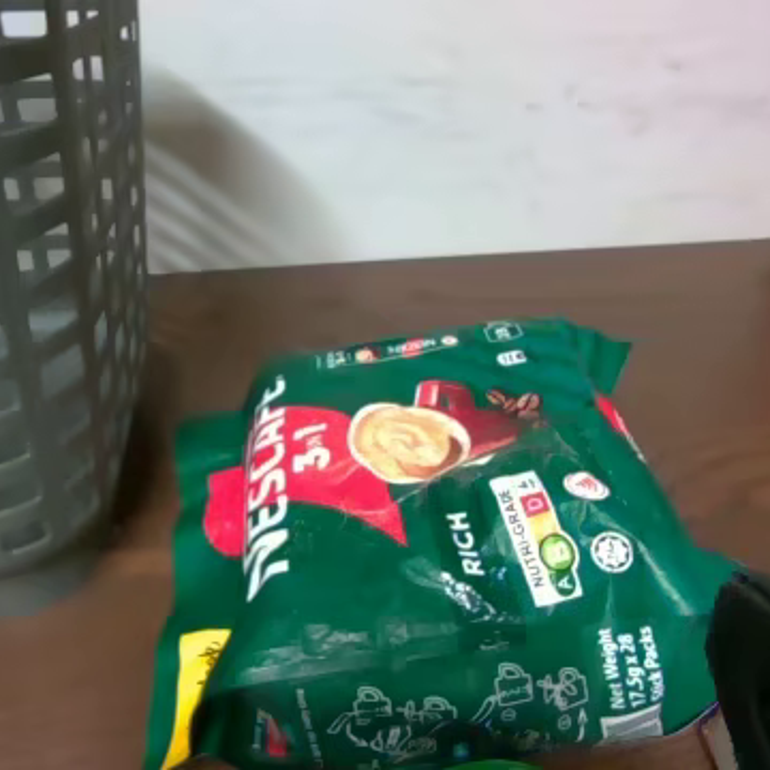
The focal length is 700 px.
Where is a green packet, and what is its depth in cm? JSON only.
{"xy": [450, 580], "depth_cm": 21.8}
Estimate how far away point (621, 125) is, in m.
0.595
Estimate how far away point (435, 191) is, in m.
0.605
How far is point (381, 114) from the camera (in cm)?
56.6
